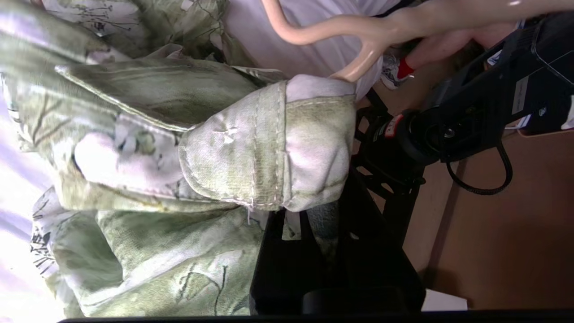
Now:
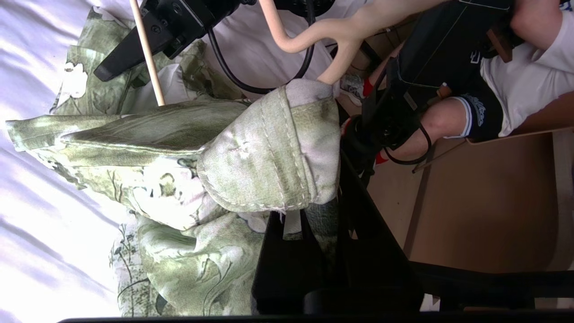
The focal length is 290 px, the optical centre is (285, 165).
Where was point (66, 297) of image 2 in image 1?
out of view
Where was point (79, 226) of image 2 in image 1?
[35, 274]
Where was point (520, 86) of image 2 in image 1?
out of view
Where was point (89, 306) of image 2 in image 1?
out of view
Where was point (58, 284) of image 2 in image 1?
out of view
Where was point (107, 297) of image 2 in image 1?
out of view
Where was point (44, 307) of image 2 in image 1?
out of view
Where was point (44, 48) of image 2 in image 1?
out of view
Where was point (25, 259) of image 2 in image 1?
out of view
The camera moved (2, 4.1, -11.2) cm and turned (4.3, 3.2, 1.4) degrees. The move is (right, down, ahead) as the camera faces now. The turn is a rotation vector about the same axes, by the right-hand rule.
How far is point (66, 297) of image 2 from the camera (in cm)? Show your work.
Match in image 1: out of view, so can't triangulate
Depth by eye ≈ 30.7 cm
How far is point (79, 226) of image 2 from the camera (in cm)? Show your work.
Match in image 1: (35, 274)
Lens distortion: small
With the camera's turn undone = (35, 274) rotated by (-4.3, -3.2, -1.4) degrees = (-1, 313)
Disparity in y = 313 - 226 = 87 px
Pixels from centre = 313 - 165 = 148 px
Depth = (focal length × move down - pixels from centre × move ahead) / disparity = (290 × 4.1 - 148 × (-11.2)) / 87 = (1189 - (-1657.6)) / 87 = 2846.6 / 87 = 32.7 cm
